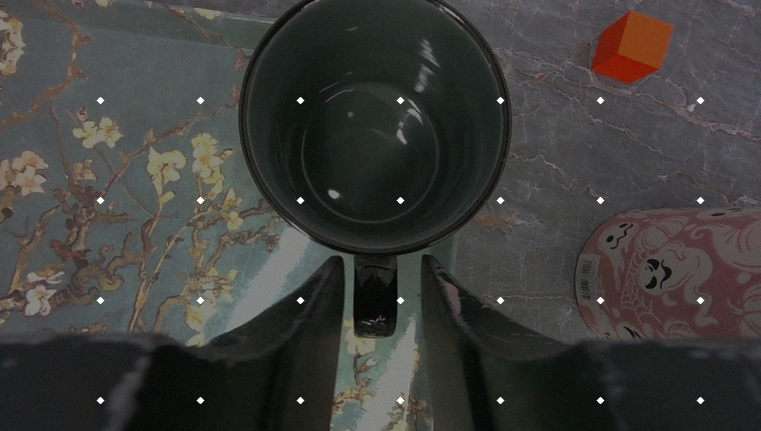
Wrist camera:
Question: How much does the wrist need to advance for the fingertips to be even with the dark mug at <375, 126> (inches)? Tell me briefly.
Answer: 2.1 in.

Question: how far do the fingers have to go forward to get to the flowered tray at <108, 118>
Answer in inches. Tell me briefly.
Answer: The flowered tray at <108, 118> is 3.6 in ahead.

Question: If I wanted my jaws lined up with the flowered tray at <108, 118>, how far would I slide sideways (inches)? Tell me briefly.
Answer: Looks like 5.8 in to the left.

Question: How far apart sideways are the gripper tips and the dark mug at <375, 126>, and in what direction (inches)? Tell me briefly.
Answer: Looks like 0.1 in to the left.

